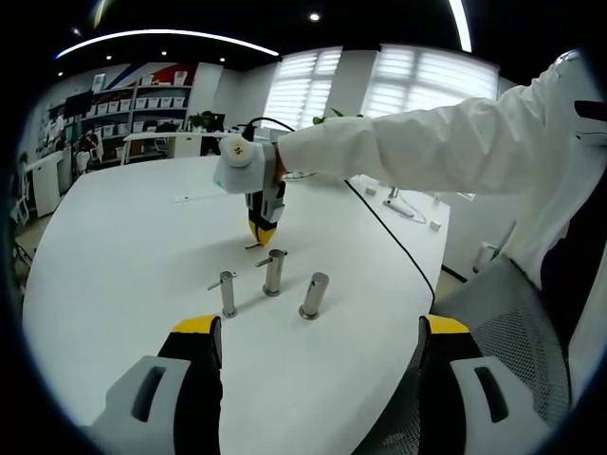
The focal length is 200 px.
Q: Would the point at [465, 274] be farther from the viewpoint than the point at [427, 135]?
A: Yes.
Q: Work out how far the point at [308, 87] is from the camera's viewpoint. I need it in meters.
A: 2.90 meters.
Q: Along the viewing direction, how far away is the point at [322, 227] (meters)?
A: 0.50 meters.
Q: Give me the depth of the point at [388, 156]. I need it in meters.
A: 0.23 meters.
